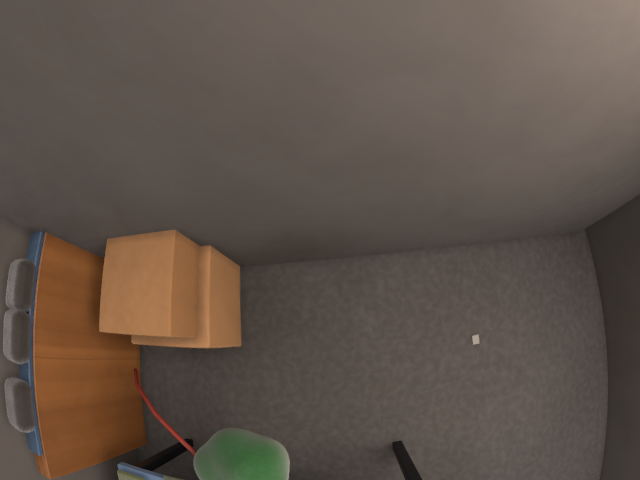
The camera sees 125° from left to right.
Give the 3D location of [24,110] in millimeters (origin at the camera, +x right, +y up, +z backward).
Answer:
(-734, 322, -410)

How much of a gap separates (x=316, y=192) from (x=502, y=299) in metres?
1.514

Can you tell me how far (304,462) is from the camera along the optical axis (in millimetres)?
1474

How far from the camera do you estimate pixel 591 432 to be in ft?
4.020

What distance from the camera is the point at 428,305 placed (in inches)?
68.12

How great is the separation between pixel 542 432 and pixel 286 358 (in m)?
1.922

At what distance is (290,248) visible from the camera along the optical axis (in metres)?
1.609

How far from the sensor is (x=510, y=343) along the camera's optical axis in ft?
5.194

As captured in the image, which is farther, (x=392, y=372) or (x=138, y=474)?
(x=392, y=372)

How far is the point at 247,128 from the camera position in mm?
670

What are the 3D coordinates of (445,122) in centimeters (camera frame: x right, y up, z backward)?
(32.8, 30.7, -67.8)

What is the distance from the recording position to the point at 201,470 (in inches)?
30.10

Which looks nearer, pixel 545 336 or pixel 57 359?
pixel 57 359

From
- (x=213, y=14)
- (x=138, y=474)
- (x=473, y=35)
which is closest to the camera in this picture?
(x=213, y=14)

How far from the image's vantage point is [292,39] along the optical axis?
442 mm

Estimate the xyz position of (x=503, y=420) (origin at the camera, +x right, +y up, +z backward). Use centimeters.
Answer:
(121.3, -119.3, -141.9)

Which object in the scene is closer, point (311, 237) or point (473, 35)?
point (473, 35)

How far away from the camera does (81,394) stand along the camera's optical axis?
1120 mm

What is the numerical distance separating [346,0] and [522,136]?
2.214ft

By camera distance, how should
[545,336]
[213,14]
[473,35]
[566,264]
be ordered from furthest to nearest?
[566,264] → [545,336] → [473,35] → [213,14]

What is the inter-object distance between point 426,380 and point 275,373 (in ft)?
3.069

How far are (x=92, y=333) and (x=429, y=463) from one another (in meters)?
2.239

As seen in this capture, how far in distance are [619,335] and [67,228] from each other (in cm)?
360.7
